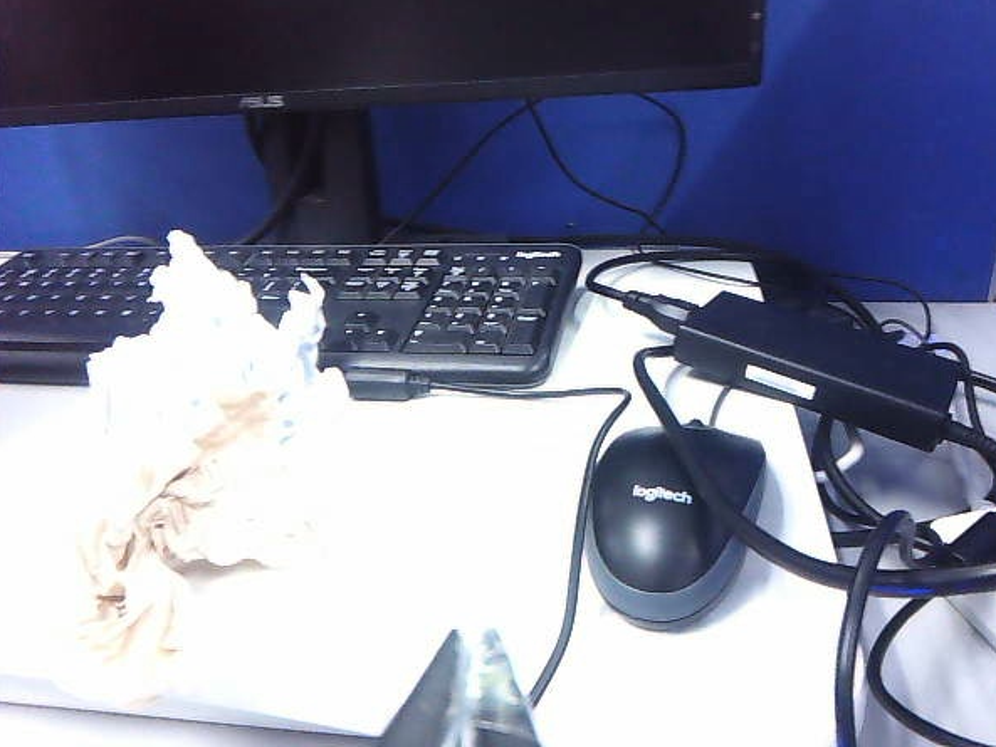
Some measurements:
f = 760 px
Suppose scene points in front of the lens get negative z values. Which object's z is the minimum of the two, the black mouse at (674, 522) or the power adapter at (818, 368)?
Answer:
The power adapter.
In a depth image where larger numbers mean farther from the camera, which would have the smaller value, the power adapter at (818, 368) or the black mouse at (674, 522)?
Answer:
The black mouse.
